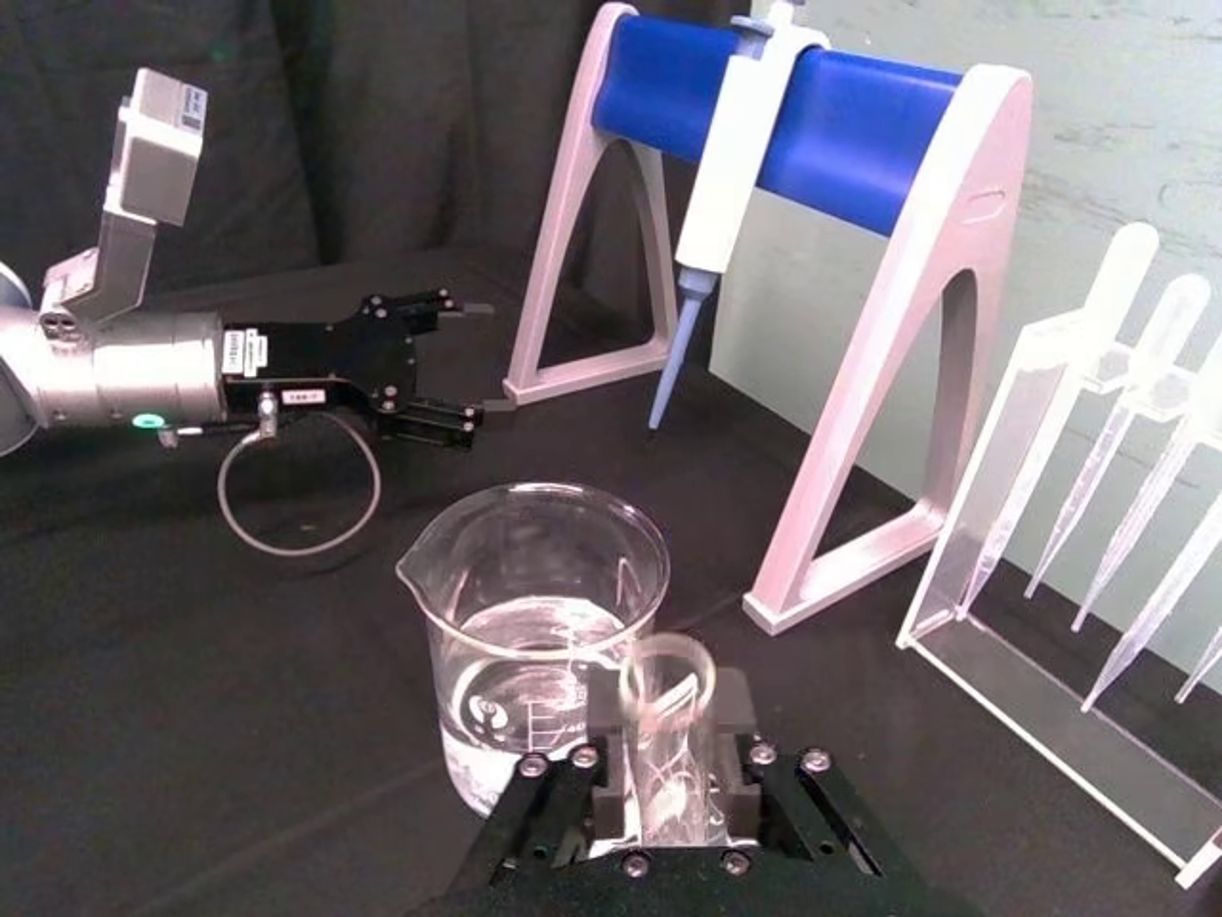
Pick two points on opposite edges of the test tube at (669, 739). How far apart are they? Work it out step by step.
Actual size ≈ 1.6 cm
Opposite edges: (626, 741), (712, 739)
Size in the image = √((712 - 626)² + (741 - 739)²) = 86 px
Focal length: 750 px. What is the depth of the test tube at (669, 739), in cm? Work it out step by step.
Distance from the camera = focal length · actual size / size in the image = 750 · 1.6 / 86 = 14.0 cm
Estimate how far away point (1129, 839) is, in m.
0.326
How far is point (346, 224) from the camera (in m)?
0.808
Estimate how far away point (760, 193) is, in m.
0.897
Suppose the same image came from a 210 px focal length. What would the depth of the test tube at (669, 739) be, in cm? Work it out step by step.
Distance from the camera = focal length · actual size / size in the image = 210 · 1.6 / 86 = 3.9 cm
